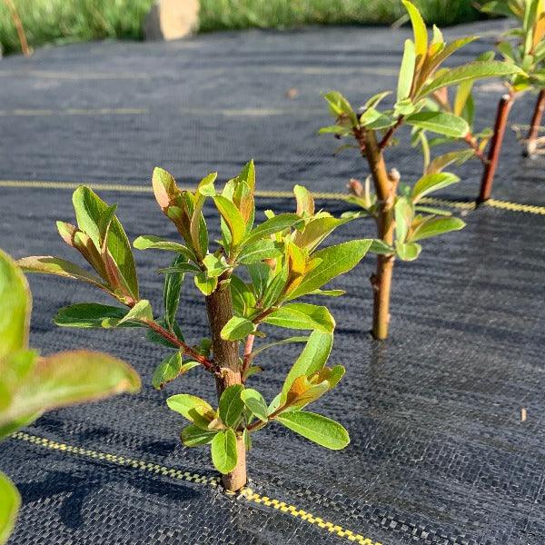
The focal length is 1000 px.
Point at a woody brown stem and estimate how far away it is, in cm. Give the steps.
Position in the image: (226, 370)
Opposite edges: (219, 282), (237, 490)
Span in the image = sqrt((237 - 219)^2 + (490 - 282)^2) = 209 px
True span ≈ 11.2 cm
Distance = focal length * true span / span in the image = 1000 * 11.2 / 209 = 53.6 cm
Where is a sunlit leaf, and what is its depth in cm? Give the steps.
Position in the image: (316, 429)
Opposite edges: (280, 415), (349, 441)
Span in the image = sqrt((349 - 280)^2 + (441 - 415)^2) = 74 px
True span ≈ 3.8 cm
Distance = focal length * true span / span in the image = 1000 * 3.8 / 74 = 51.4 cm
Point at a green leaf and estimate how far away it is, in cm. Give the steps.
Position in the image: (115, 233)
Opposite edges: (77, 188), (137, 298)
Span in the image = sqrt((137 - 77)^2 + (298 - 188)^2) = 125 px
True span ≈ 6.3 cm
Distance = focal length * true span / span in the image = 1000 * 6.3 / 125 = 50.4 cm
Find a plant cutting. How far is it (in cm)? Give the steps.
Position in the image: (232, 303)
Opposite edges: (82, 186), (346, 431)
Span in the image = sqrt((346 - 82)^2 + (431 - 186)^2) = 360 px
True span ≈ 18.4 cm
Distance = focal length * true span / span in the image = 1000 * 18.4 / 360 = 51.1 cm
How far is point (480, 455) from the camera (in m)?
0.626
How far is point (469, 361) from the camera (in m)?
0.729
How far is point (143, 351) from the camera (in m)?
0.797
